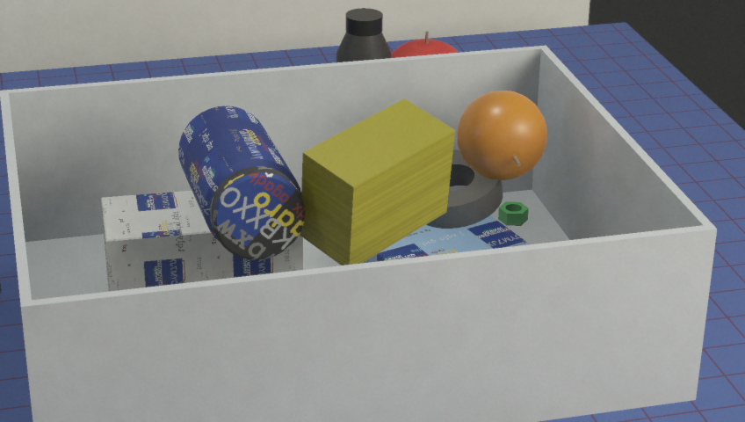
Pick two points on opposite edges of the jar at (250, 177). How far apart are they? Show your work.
Physical size ≈ 5.9 cm
Edges: (197, 204), (284, 161)
Size in the image = √((284 − 197)² + (204 − 161)²) = 97 px
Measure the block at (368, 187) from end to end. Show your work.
Physical size ≈ 10.4 cm
Edges: (303, 223), (453, 142)
Size in the image = √((453 − 303)² + (223 − 142)²) = 170 px
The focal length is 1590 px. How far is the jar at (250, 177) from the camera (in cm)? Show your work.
Depth = focal length × physical size / size in the image = 1590 × 5.9 / 97 = 96.7 cm
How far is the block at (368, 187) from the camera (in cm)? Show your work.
Depth = focal length × physical size / size in the image = 1590 × 10.4 / 170 = 97.3 cm
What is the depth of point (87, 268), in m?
1.12
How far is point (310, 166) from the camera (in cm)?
93.9
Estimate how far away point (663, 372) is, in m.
0.97
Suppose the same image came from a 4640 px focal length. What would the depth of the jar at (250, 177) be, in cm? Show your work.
Depth = focal length × physical size / size in the image = 4640 × 5.9 / 97 = 282.2 cm
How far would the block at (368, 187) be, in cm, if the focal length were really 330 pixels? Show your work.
Depth = focal length × physical size / size in the image = 330 × 10.4 / 170 = 20.2 cm
